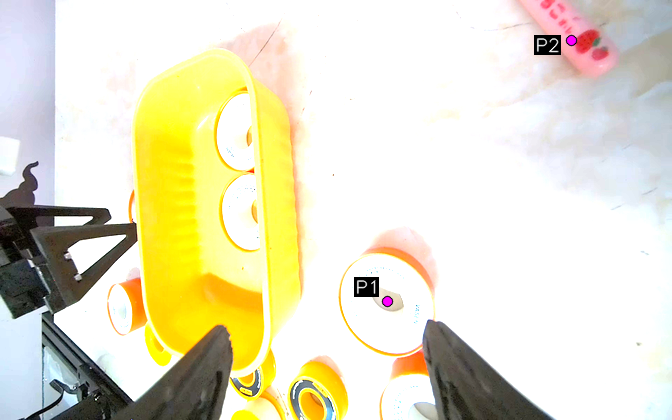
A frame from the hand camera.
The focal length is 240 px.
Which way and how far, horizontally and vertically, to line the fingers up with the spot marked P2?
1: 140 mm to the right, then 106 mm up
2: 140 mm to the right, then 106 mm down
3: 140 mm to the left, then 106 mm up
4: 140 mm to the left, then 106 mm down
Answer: 1: 140 mm to the right, then 106 mm up
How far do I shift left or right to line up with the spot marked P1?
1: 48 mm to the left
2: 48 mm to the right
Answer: 2: 48 mm to the right
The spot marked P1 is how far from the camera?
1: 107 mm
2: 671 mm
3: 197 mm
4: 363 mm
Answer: 3: 197 mm
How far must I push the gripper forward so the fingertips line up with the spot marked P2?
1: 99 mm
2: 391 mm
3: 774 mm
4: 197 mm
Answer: 1: 99 mm
